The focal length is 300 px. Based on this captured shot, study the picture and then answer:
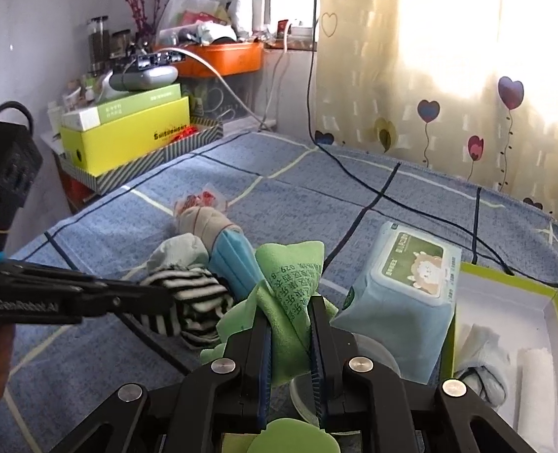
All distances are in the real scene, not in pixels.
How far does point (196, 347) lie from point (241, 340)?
175 mm

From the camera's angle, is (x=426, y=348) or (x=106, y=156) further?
(x=106, y=156)

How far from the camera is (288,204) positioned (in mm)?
428

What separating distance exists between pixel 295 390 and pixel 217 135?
60.0cm

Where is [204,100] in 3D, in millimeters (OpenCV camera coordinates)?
(-196, -327, 727)

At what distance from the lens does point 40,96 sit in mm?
775

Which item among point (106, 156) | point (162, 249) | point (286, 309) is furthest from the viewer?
point (106, 156)

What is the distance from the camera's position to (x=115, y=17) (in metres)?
0.825

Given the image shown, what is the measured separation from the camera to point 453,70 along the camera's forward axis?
1.463 feet

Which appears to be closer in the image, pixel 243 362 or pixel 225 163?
pixel 243 362

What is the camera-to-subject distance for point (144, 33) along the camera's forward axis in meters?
0.775

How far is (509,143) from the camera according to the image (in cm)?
46.5

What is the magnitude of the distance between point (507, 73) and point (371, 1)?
0.968ft

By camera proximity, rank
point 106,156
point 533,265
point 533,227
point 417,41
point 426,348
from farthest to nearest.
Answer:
point 106,156 > point 417,41 > point 533,227 > point 533,265 > point 426,348

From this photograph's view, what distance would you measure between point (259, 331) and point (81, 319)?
100 mm

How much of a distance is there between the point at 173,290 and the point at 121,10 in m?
1.202

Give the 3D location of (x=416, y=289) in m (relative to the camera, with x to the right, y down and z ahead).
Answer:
(0.105, 0.048, 0.212)

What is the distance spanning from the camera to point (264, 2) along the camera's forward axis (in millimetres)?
647

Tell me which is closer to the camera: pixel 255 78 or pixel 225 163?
pixel 225 163

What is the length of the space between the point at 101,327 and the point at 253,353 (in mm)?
243

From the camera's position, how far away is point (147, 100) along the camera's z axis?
1.780 ft

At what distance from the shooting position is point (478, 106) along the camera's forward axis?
0.456m

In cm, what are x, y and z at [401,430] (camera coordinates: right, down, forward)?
(2.7, 4.6, 5.3)
